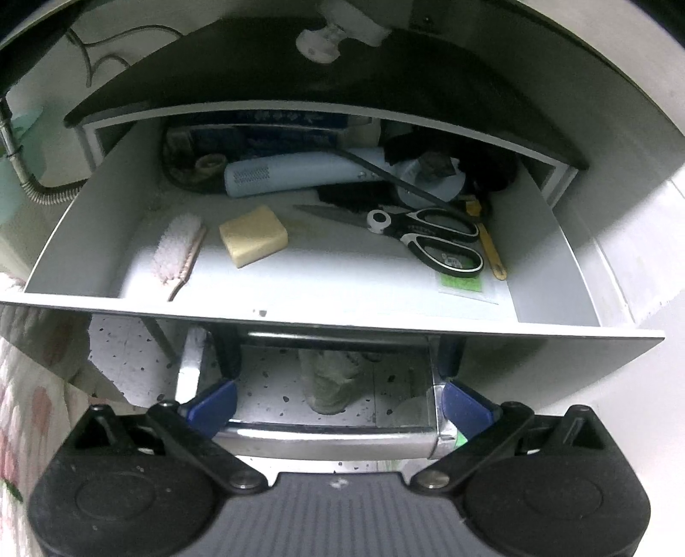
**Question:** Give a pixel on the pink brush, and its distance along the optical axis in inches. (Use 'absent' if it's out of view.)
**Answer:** (x=180, y=252), 10 inches

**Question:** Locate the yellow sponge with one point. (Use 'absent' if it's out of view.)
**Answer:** (x=253, y=235)

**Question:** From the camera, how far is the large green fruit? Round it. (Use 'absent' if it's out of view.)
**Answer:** absent

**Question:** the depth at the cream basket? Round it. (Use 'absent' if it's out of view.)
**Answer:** absent

